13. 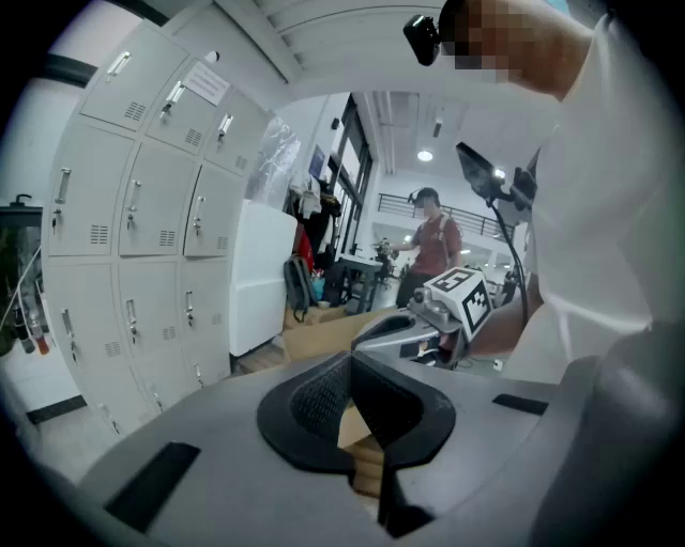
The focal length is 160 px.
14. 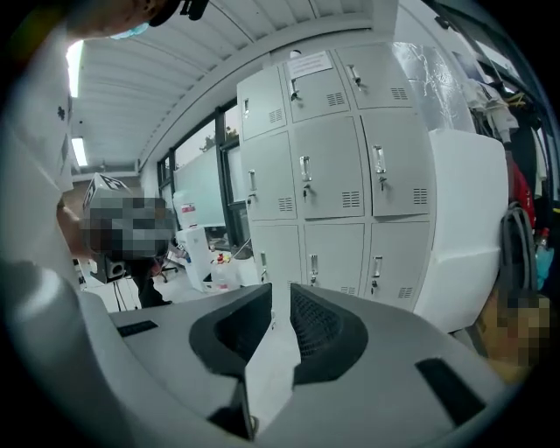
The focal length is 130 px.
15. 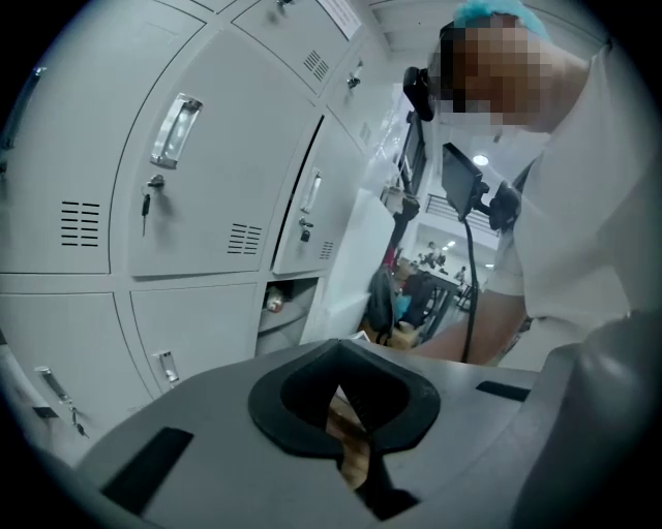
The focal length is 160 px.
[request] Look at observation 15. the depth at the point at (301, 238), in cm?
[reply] 37.6 cm from the camera.
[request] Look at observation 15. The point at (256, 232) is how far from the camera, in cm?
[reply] Estimated at 30.9 cm.
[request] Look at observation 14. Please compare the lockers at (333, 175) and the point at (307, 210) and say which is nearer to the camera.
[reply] That's the lockers at (333, 175).
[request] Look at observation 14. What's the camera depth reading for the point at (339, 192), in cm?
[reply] 51.1 cm or so.
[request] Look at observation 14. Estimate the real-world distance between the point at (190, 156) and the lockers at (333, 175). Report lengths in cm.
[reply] Close to 229.3 cm.
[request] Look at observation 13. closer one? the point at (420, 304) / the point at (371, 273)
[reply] The point at (420, 304), I think.
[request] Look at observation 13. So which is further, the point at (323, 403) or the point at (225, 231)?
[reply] That's the point at (225, 231).
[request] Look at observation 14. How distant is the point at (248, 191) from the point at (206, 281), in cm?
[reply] About 133.5 cm.
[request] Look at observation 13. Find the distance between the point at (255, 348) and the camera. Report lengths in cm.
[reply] It's roughly 115.5 cm from the lens.
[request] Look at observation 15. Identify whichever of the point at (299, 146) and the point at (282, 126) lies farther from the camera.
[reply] It's the point at (299, 146).
